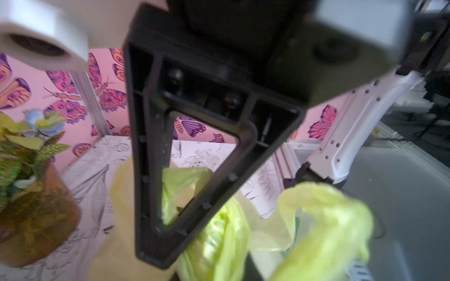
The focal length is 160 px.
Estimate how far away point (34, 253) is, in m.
0.324
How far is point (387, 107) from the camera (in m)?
0.246
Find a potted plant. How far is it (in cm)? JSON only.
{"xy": [39, 210], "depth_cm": 30.8}
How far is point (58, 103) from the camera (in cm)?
53.1
